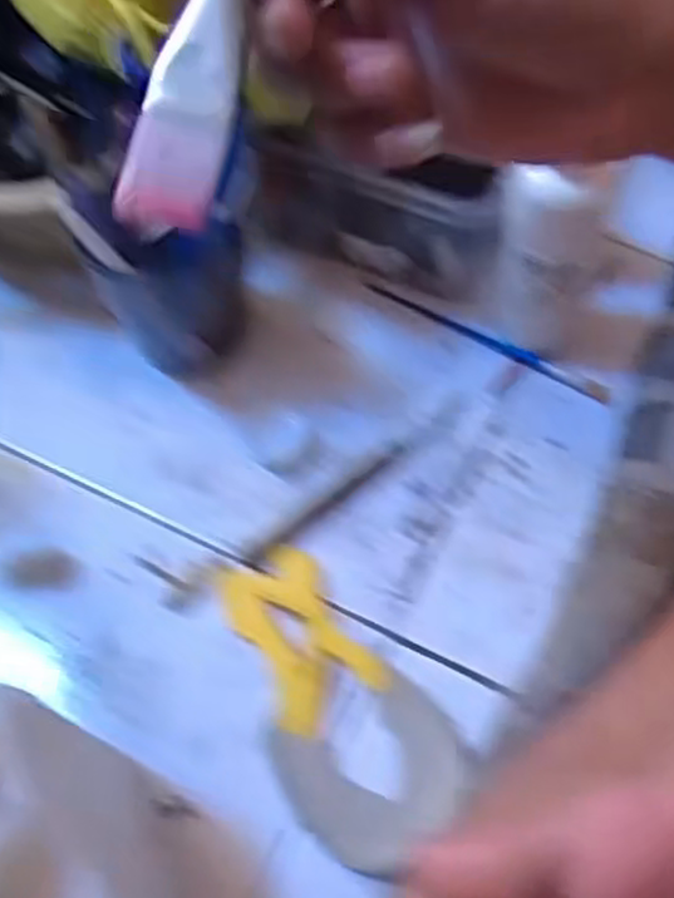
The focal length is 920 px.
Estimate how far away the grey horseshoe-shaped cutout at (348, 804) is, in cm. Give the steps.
Edges: (269, 727), (409, 865)
Real span ≈ 9.3 cm
Span in pixels = sqrt((409 - 269)^2 + (865 - 727)^2) = 197 px
Depth = focal length * real span / span in pixels = 920 * 9.3 / 197 = 43.4 cm
